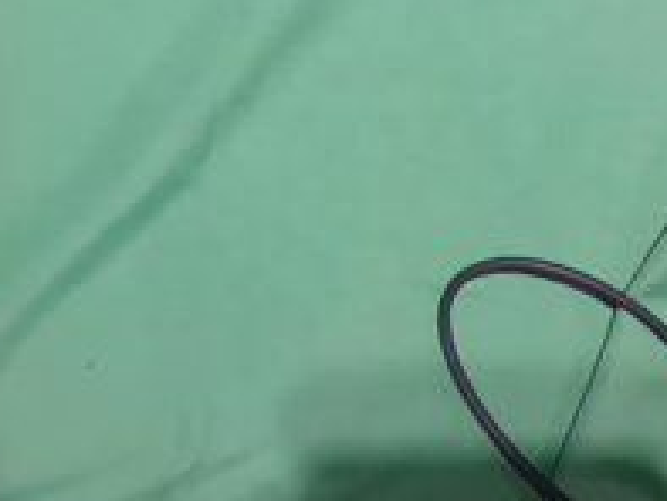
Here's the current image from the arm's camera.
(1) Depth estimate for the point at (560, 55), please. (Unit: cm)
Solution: 42.1 cm
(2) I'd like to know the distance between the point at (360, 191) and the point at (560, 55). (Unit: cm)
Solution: 6.6 cm
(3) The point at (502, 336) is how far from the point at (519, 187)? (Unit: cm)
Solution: 4.2 cm
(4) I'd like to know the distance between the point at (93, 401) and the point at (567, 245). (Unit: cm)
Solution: 13.9 cm
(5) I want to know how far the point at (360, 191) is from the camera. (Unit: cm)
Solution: 42.3 cm
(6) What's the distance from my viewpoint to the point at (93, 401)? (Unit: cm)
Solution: 42.6 cm
